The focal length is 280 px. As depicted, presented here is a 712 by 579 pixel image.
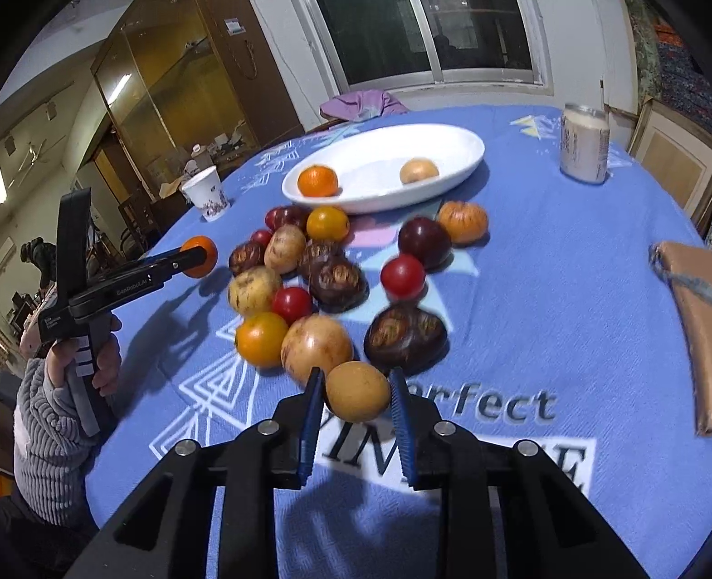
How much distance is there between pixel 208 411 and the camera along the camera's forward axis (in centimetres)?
16.7

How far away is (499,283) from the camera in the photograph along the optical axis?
17.6 cm

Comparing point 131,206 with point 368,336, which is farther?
point 131,206

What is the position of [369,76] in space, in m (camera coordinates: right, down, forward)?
(0.072, -1.205, 1.243)

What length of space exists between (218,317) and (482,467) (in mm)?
251

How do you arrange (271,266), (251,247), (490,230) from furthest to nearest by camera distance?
(251,247), (271,266), (490,230)

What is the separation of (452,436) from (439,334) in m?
0.078

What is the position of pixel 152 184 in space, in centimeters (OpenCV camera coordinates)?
(-149.8, -80.2, 155.0)

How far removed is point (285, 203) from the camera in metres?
0.376

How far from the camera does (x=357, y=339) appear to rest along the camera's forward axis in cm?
18.1

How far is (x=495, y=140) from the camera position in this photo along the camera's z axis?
353mm

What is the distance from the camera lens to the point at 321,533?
9.6 centimetres

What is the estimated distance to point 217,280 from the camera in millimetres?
292

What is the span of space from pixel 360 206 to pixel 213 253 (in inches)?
6.05

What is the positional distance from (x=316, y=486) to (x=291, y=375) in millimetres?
64

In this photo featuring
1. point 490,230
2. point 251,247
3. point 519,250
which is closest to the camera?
point 519,250

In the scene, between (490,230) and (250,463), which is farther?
(490,230)

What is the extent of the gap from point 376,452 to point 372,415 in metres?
0.037

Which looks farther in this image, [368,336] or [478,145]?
[478,145]

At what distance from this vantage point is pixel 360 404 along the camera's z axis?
0.333ft

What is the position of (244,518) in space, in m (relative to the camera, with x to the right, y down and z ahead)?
(-0.024, 0.047, 0.040)

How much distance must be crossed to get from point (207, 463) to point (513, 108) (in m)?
0.728

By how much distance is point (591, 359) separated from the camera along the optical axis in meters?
0.115
